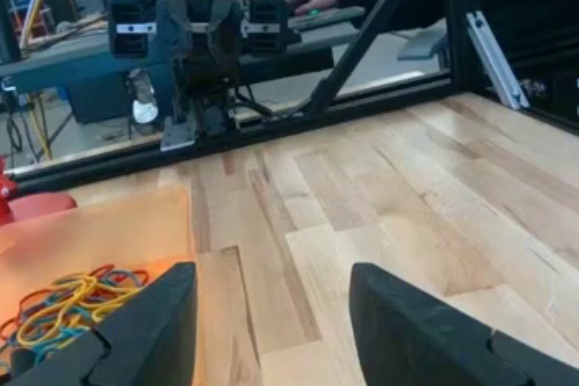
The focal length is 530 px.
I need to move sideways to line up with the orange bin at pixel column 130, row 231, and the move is 8.8 centimeters left.
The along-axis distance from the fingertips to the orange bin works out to 28.9 centimeters.
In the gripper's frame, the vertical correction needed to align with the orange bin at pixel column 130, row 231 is 11.7 centimeters down.
